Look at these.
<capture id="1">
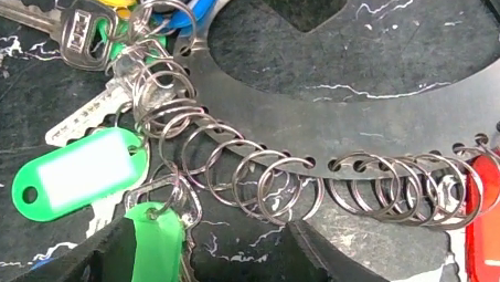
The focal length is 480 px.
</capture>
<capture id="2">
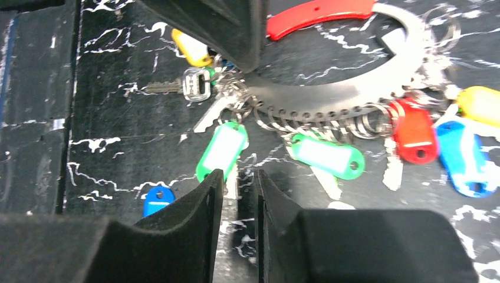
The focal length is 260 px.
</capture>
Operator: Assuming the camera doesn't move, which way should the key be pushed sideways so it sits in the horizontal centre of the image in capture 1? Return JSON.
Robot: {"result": "right"}
